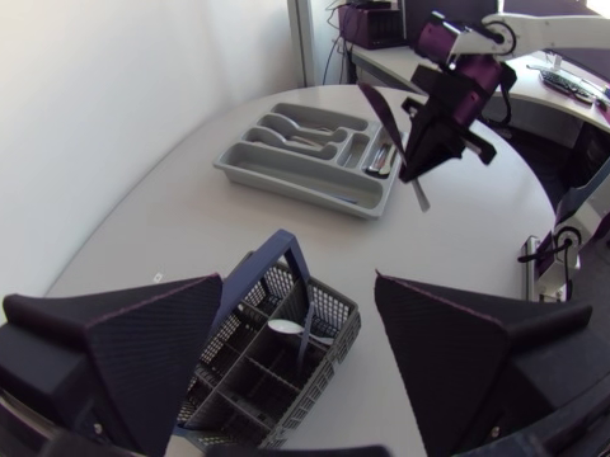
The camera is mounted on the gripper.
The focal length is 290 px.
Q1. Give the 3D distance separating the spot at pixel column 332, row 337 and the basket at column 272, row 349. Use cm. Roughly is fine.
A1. 9

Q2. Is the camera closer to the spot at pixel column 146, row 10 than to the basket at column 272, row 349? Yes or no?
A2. no

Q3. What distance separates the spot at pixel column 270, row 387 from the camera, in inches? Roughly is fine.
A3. 14

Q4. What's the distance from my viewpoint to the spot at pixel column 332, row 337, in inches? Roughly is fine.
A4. 15

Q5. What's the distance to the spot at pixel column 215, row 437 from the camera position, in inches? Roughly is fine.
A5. 10

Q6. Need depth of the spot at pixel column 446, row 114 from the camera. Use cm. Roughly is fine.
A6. 29

